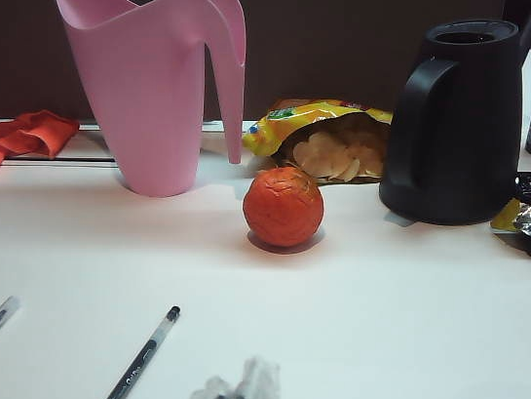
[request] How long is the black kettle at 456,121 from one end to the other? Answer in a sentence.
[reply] The longest side of the black kettle at 456,121 is approximately 19.6 centimetres.
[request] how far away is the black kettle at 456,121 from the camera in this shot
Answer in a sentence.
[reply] The range from the camera to the black kettle at 456,121 is 39.5 centimetres.
